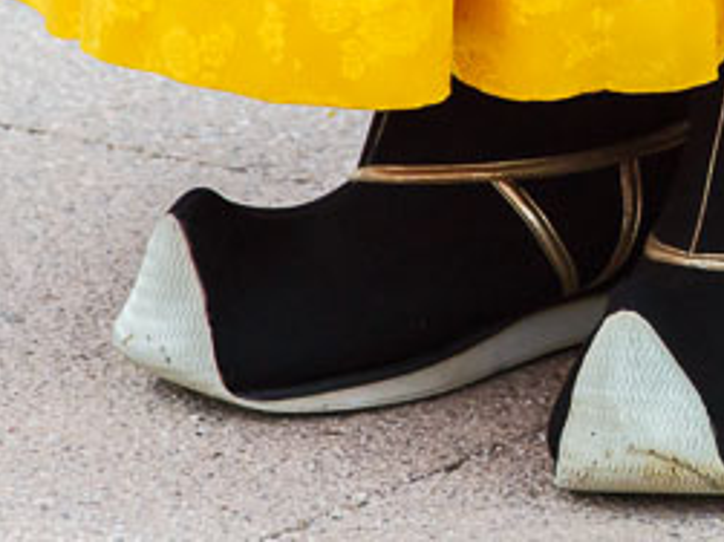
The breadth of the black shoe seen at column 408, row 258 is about 0.12m.
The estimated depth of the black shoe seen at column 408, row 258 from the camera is 1.65m.
